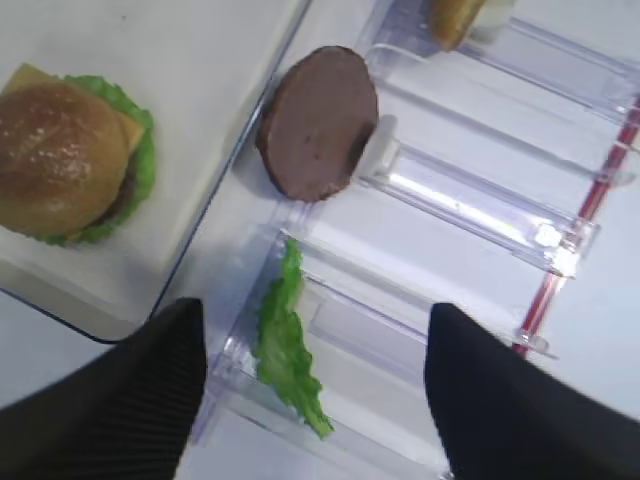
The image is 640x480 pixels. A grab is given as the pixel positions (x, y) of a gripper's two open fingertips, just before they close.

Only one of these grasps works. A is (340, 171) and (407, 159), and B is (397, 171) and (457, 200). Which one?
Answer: A

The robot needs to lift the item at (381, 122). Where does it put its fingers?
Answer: [[351, 145], [409, 173]]

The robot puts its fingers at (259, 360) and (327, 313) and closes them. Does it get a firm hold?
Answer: Yes

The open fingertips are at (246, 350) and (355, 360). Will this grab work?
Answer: Yes

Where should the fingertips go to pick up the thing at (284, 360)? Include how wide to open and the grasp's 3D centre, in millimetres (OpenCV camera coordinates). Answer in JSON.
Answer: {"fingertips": [[256, 324], [343, 352]], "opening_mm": 50, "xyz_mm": [-12, 61, 264]}

